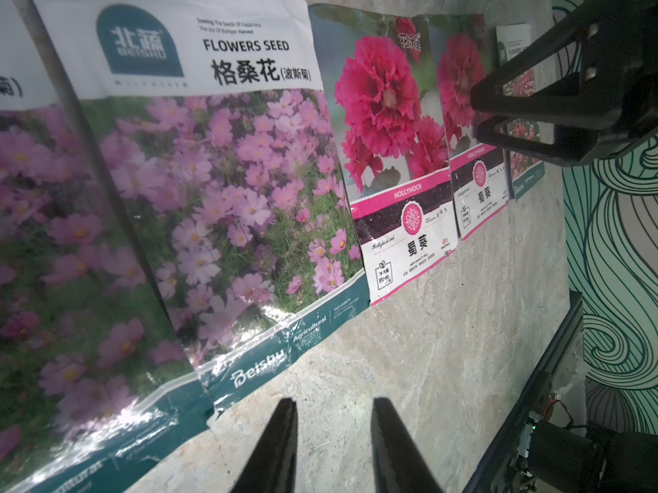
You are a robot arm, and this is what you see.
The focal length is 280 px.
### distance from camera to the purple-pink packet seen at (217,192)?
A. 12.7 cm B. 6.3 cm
A

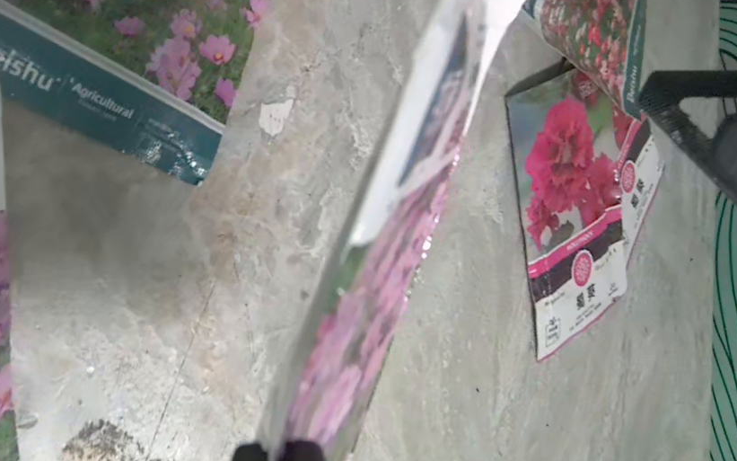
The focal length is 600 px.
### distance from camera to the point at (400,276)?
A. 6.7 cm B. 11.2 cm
B

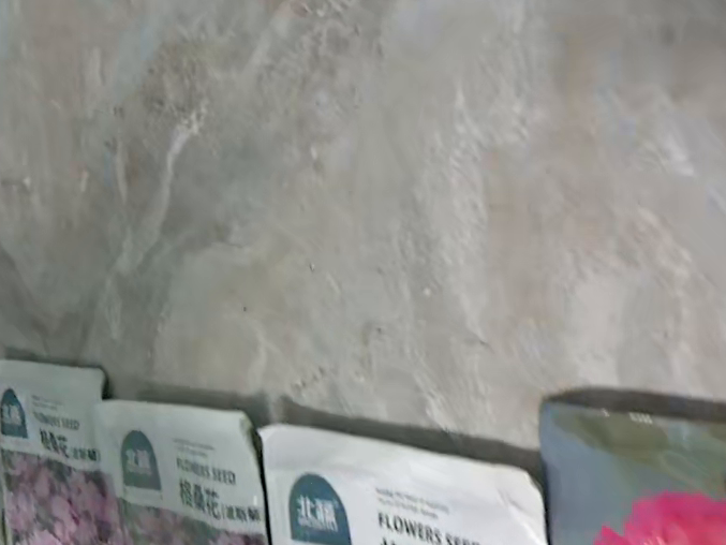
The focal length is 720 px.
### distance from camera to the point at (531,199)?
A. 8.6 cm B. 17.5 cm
B

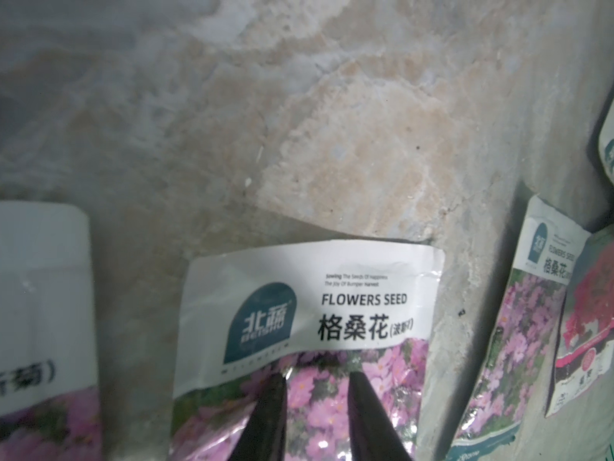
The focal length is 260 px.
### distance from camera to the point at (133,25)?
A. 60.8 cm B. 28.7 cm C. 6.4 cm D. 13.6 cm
C

